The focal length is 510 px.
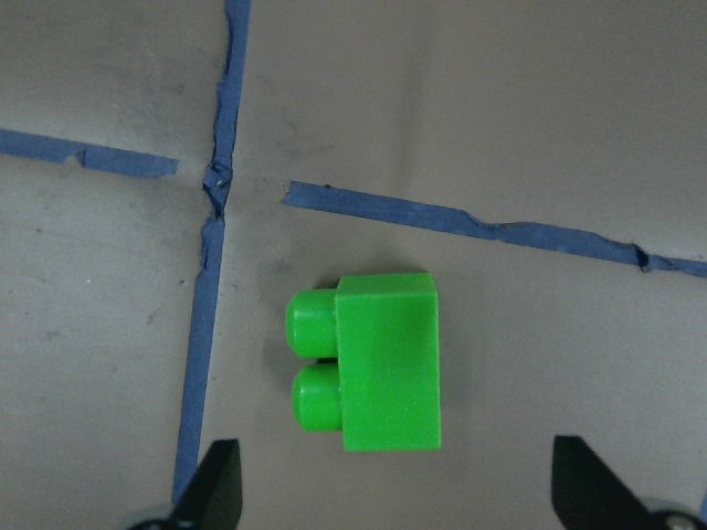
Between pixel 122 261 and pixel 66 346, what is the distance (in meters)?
0.05

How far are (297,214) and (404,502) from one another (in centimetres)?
14.2

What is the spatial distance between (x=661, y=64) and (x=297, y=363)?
188mm

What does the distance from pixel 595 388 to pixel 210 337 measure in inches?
6.65

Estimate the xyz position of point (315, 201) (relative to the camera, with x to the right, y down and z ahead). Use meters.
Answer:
(-0.017, -0.026, 0.210)

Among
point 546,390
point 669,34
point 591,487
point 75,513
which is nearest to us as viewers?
point 591,487

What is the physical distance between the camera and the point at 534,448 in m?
0.23

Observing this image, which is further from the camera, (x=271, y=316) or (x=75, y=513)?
(x=75, y=513)

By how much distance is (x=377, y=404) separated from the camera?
0.634ft

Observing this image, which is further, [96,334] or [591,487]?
[96,334]

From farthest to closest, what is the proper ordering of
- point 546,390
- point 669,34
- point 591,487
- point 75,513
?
point 75,513 > point 546,390 > point 669,34 > point 591,487

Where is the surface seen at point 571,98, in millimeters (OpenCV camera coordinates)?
(83, -64, 197)

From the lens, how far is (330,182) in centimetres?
20.8

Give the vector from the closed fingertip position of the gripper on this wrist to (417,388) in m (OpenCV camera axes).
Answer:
(0.011, -0.012, 0.031)

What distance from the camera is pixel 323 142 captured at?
8.07 inches

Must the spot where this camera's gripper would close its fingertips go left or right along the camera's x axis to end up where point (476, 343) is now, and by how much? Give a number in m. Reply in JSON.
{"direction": "right", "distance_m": 0.040}

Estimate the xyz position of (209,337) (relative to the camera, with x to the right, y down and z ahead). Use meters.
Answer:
(-0.064, 0.032, 0.225)

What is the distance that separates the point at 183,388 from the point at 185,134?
0.364ft

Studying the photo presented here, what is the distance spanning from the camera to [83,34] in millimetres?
200

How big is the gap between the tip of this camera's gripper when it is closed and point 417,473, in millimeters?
85

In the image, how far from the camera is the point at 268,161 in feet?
0.68

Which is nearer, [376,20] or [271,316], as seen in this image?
[376,20]

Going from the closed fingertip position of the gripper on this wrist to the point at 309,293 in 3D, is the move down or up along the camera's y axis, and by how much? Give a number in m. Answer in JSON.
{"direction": "up", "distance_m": 0.047}

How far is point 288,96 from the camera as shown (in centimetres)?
20.1

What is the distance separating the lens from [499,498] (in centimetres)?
23.6

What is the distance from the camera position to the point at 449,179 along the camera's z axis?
206mm

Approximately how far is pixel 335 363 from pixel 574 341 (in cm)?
10.2
